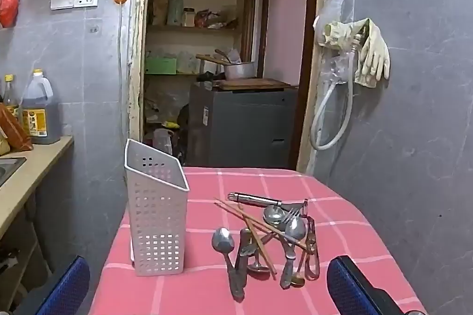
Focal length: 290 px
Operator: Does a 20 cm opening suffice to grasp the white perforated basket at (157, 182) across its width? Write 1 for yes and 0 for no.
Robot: 1
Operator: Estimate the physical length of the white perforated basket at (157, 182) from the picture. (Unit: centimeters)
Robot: 18.7 cm
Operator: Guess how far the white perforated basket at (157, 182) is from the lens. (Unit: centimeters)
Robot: 32.8 cm
